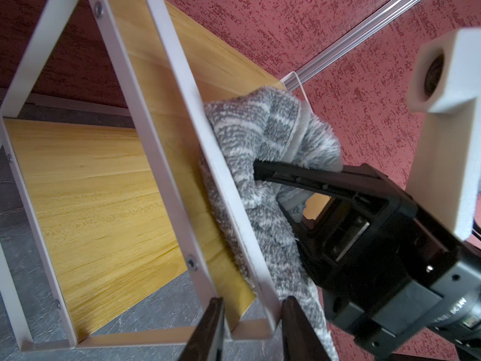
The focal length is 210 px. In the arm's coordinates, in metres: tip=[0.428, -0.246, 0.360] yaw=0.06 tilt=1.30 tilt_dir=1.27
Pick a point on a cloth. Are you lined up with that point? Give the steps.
Cloth: pixel (267, 126)
Spot straight below the gripper: (253, 307)
Offset right in the picture ≈ -0.024 m, after correcting for the viewing angle (in raw pixels, the point is right of the landing spot)
Offset up in the picture ≈ 0.073 m
Picture right, in the arm's axes = (cos(yaw), sin(yaw)) = (cos(0.06), sin(0.06)) = (0.998, 0.060)
Picture up, in the arm's axes = (-sin(yaw), cos(yaw)) = (-0.060, 0.998)
Move = offset right * picture right + offset up * picture up = -0.024 * (0.998, 0.060) + 0.073 * (-0.060, 0.998) = (-0.028, 0.071) m
New position = tip + move = (0.428, -0.246) + (-0.028, 0.071) = (0.400, -0.175) m
Distance to move = sqrt((-0.028)^2 + 0.071^2) = 0.076 m
Lined up (within 0.02 m)? 0.076 >= 0.02, so no
